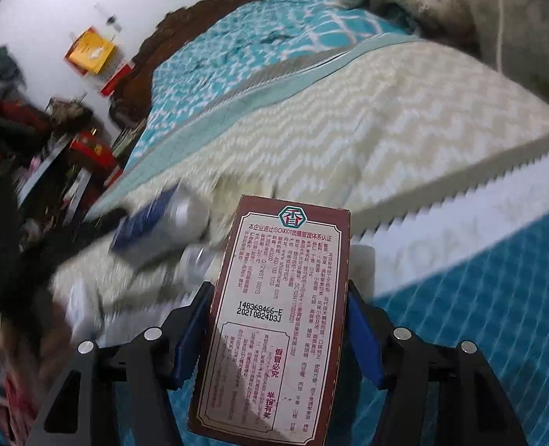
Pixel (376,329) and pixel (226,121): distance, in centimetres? 41.2
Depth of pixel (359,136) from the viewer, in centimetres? 20.3
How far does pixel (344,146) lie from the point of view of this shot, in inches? 8.1
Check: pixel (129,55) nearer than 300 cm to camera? Yes.
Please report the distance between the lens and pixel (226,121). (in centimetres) 40.2
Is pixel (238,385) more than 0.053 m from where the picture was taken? Yes.
